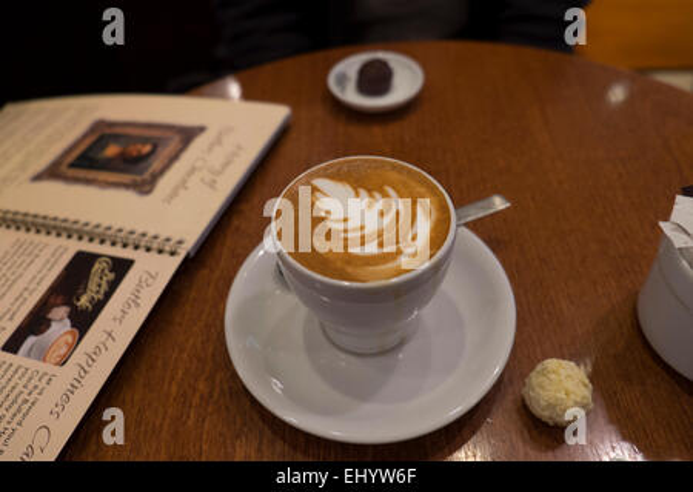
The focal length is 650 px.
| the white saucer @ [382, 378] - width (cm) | 14.9 |
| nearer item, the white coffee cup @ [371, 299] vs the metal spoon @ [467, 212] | white coffee cup |
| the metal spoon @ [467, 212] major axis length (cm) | 13.5 |
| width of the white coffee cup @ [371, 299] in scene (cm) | 9.4 |
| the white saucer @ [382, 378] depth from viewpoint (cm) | 34.8 |
